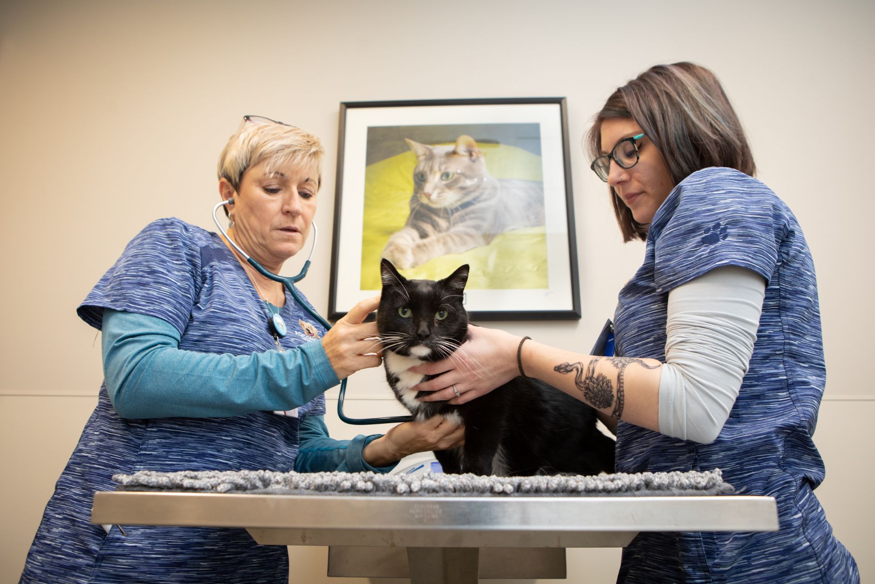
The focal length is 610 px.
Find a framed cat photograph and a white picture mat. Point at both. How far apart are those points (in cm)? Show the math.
Framed cat photograph: at (458, 204), depth ≈ 148.8 cm
White picture mat: at (459, 117), depth ≈ 154.1 cm
Difference in the image plane ≈ 22.7 cm
Depth difference = 154.1 − 148.8 = 5.3 cm
Straight-line distance = √(difference in the image plane² + depth difference²) = √(22.7² + 5.3²) = 23.3 cm
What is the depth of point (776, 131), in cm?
150.6
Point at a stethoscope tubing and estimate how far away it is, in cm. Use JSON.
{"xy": [312, 313], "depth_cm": 98.3}
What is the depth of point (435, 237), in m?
1.469
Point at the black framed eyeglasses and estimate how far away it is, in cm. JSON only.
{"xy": [618, 157], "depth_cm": 84.3}
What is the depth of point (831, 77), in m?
1.530
